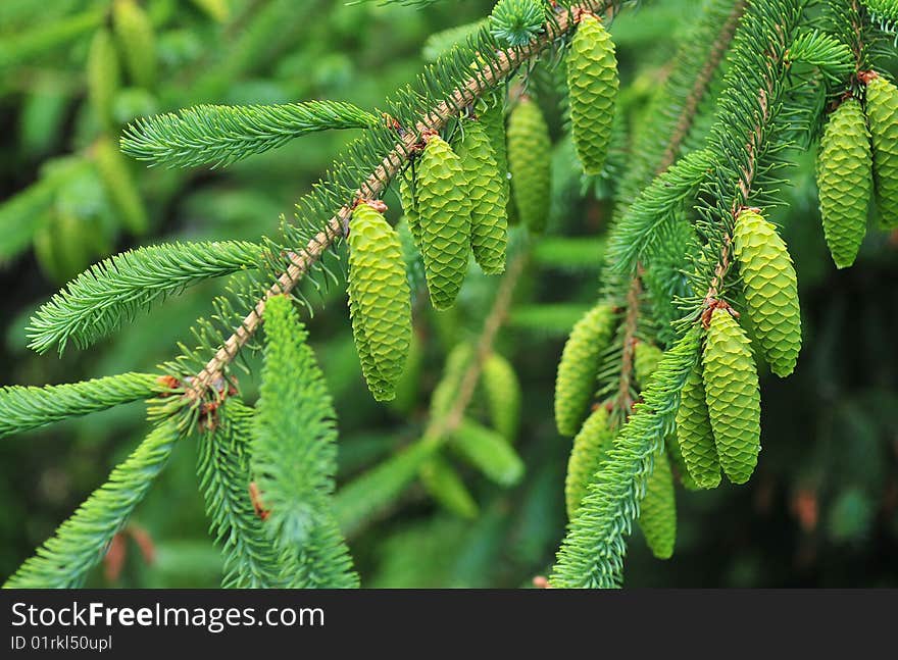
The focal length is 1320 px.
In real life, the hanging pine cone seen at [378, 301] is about 0.088m long.
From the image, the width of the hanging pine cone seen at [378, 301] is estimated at 0.027m.
